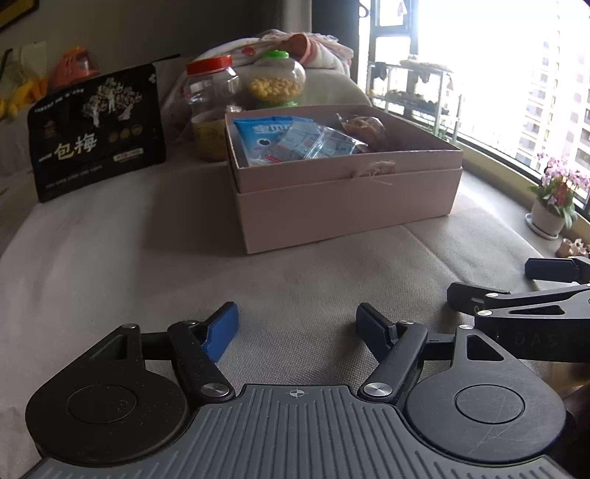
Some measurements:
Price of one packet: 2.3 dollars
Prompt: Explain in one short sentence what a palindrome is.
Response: A palindrome is a word or phrase that reads the same forwards and backwards.

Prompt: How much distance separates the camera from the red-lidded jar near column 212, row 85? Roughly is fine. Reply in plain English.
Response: The depth is 314 mm.

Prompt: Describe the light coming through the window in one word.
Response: Bright

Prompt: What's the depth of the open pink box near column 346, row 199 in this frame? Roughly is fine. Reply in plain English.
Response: The camera is 199 mm from the open pink box near column 346, row 199.

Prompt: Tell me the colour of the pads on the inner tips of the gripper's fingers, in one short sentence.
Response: The pads are blue.

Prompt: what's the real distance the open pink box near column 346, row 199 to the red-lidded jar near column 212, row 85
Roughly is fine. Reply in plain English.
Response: Approximately 260 mm.

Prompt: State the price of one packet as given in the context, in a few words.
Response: 2.3 dollars

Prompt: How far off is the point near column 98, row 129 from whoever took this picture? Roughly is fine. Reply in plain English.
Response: It's about 307 mm away.

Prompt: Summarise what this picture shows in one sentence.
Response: A black gripper is in front of a cloth-covered surface holding an open box of packaged items, with jars, a black package and a bright window behind.

